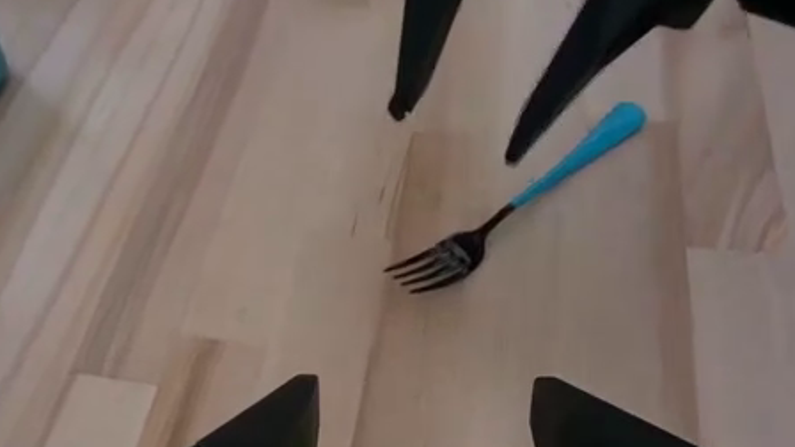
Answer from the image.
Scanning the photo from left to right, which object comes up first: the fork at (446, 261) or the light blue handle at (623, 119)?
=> the fork
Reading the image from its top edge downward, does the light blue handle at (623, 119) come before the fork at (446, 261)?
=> yes
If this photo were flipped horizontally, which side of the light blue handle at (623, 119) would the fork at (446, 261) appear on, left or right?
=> right
